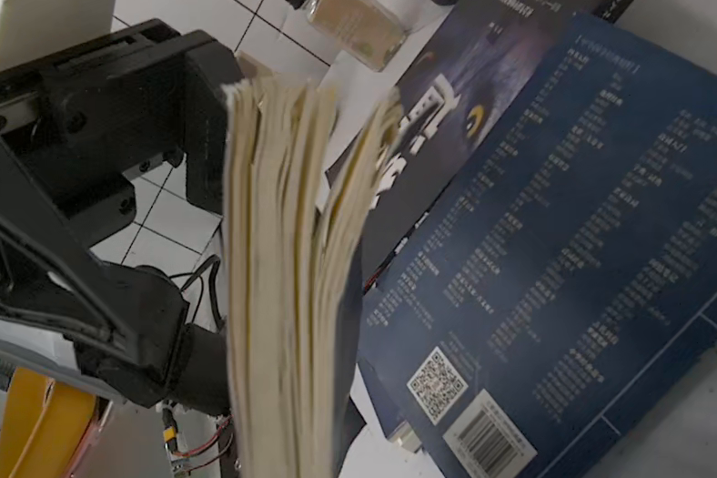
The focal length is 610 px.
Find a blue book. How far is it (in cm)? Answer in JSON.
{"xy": [644, 195], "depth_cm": 22.9}
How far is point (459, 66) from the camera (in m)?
0.37
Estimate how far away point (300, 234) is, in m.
0.10
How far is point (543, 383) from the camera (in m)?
0.24
